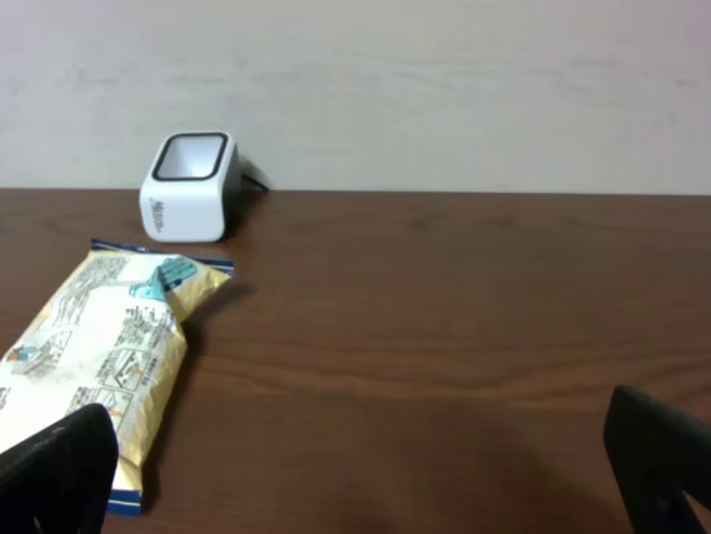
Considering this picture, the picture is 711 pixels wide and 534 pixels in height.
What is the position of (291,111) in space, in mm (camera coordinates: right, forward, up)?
(-76, 568, 184)

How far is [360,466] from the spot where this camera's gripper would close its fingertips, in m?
0.196

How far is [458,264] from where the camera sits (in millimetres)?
456

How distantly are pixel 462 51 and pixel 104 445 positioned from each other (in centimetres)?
52.7

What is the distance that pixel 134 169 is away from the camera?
627 millimetres

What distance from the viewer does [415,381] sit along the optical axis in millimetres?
330

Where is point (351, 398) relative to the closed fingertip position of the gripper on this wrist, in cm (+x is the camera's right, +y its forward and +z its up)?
(-0.1, 22.3, -5.2)

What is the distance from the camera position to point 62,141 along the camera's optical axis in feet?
2.021

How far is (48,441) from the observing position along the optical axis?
76 millimetres

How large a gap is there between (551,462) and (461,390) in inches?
2.71

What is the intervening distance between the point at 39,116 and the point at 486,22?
1.812 ft

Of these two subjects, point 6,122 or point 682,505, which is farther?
point 6,122

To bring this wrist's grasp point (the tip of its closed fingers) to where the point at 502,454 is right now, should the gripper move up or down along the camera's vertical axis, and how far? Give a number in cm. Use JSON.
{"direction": "down", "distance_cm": 7.4}

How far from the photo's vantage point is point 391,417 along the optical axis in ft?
0.997

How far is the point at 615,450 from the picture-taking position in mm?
93

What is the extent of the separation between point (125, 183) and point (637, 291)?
2.006 ft

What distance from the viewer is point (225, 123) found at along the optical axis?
58.2cm

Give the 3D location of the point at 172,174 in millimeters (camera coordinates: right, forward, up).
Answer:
(-191, 499, 97)

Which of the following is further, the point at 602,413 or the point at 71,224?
the point at 71,224

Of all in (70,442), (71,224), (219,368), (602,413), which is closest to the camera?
(70,442)

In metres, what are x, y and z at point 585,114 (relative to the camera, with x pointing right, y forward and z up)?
(0.258, 0.538, 0.170)

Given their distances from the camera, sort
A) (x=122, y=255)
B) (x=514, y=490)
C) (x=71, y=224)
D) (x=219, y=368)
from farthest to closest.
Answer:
(x=71, y=224), (x=122, y=255), (x=219, y=368), (x=514, y=490)

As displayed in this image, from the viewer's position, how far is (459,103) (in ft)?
1.783

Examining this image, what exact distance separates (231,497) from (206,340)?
0.461ft

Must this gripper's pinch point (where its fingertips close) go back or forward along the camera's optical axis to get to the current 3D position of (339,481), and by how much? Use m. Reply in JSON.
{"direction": "forward", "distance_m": 0.171}

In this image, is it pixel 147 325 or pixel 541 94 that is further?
pixel 541 94

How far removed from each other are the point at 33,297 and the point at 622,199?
635 millimetres
